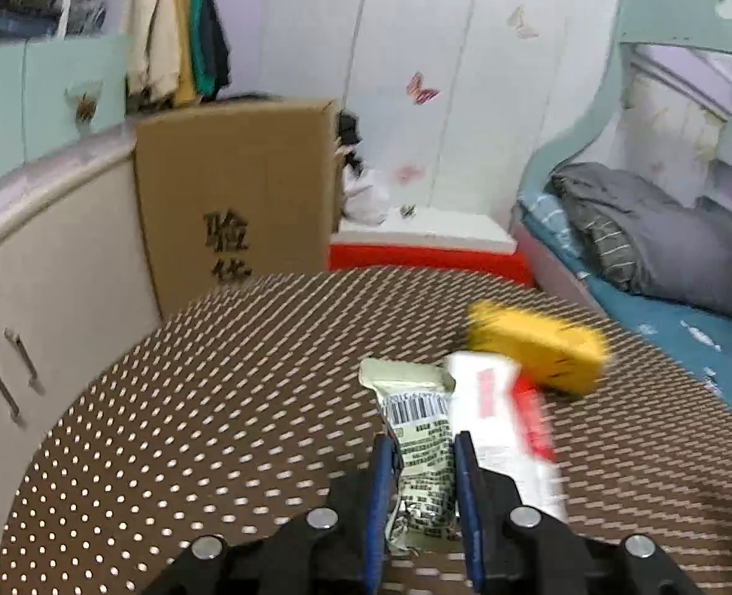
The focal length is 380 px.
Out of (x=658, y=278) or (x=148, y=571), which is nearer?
(x=148, y=571)

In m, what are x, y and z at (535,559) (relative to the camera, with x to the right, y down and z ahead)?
(0.032, 0.050, 0.055)

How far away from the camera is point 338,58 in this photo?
47.95 inches

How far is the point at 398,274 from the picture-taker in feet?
1.20

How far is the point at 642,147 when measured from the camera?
136.5cm

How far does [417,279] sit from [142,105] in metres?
0.97

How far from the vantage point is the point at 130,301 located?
773 mm

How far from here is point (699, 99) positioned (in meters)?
1.15

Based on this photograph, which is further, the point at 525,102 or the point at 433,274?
the point at 525,102

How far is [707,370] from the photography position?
70.7 centimetres

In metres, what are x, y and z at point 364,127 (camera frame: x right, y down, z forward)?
(-0.022, -0.665, 1.378)

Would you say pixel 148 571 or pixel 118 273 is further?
pixel 118 273

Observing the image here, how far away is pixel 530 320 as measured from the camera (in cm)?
23.0

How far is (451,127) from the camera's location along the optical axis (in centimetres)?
138.6

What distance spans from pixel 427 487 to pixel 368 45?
1487 millimetres

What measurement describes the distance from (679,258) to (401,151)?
1.10 meters

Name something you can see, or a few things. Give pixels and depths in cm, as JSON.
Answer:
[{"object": "dotted brown table", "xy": [170, 431], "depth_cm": 19.3}]

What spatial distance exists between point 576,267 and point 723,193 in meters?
1.28
